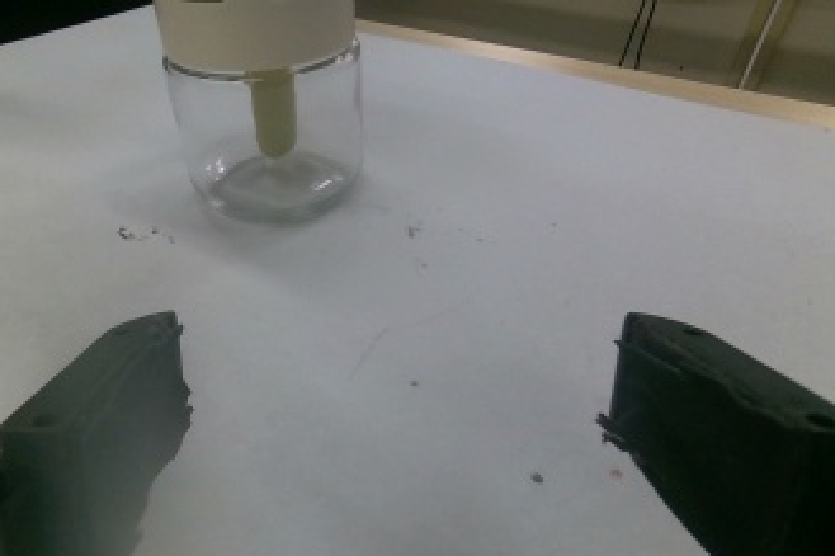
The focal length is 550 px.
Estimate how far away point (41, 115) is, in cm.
36.3
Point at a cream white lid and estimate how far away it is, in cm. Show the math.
Position in the image: (222, 34)
Edge pixels: (163, 35), (351, 35)
Span in pixels = 351 - 163 = 188 px
Real span ≈ 7.2 cm
Depth = focal length × real span / span in pixels = 550 × 7.2 / 188 = 21.1 cm
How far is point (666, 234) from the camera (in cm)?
23.5
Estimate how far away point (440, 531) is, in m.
0.142
